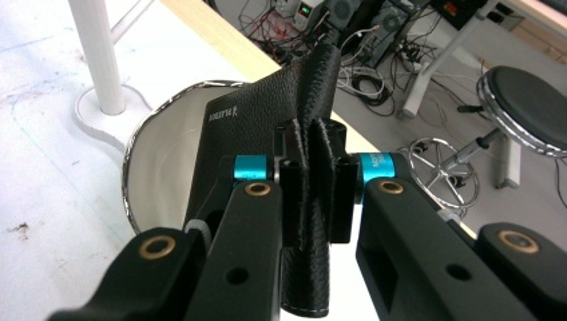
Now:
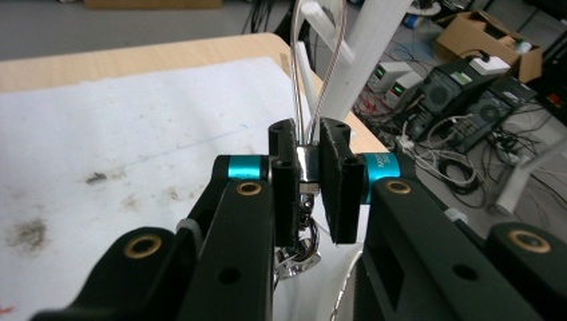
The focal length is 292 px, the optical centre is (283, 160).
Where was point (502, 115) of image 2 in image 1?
[401, 23]
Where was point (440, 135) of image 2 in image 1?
[352, 53]
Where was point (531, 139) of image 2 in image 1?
[429, 46]
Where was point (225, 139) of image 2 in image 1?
[42, 44]
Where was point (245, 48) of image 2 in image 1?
out of view
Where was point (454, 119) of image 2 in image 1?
[359, 33]
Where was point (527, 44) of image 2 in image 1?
out of view
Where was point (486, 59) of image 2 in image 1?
out of view
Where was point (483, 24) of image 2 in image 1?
out of view
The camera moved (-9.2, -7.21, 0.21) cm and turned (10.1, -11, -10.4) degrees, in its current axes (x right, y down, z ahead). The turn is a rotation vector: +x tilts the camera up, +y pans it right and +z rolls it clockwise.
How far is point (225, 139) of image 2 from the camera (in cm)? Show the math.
In image 1: (42, 44)
Lens distortion: small
With the camera's turn undone = (42, 44) rotated by (-10.1, 11, 10.4) degrees = (150, 80)
Disparity in x = 150 - 225 = -75 px
Pixels from centre = 150 - 283 = -133 px
Depth = (focal length * move right - pixels from centre * move ahead) / disparity = (292 * (-9.2) - (-133) * 0.21) / (-75) = (-2686.4 - (-27.93)) / (-75) = -2658.47 / (-75) = 35.4 cm
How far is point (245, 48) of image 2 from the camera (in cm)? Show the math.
In image 1: out of view, so can't triangulate
Depth ≈ 49.6 cm
